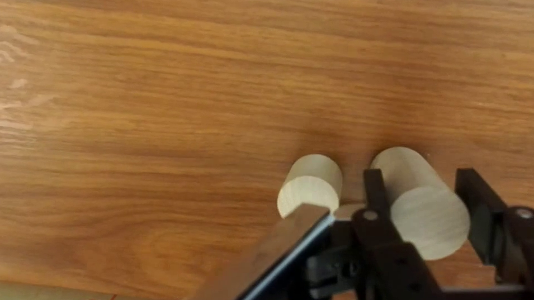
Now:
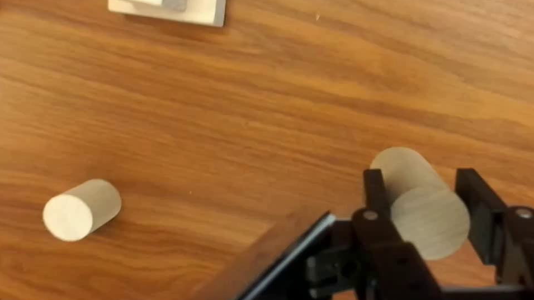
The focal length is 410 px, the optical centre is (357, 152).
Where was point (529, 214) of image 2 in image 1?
on the gripper
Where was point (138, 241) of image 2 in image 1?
hidden
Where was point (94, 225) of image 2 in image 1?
hidden
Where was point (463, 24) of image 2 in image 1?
out of view
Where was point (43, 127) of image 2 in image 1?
[233, 110]
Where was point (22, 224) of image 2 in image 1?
[217, 229]
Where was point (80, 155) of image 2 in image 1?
[281, 138]
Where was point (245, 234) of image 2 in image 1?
hidden
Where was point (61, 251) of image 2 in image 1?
hidden
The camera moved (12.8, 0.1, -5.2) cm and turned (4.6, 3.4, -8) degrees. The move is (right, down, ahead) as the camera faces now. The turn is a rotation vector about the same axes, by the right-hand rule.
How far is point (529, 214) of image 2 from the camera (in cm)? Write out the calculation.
Same point in image 1: it moves with the camera, so can't triangulate
Estimated depth: about 12.5 cm
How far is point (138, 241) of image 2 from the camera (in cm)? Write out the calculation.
Same point in image 1: hidden, so can't triangulate
Estimated depth: about 28.1 cm
